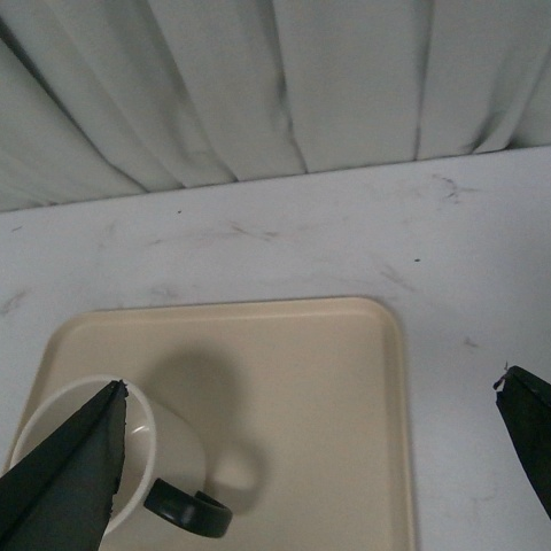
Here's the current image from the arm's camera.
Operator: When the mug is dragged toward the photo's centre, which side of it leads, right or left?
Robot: right
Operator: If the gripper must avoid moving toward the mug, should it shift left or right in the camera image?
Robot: right
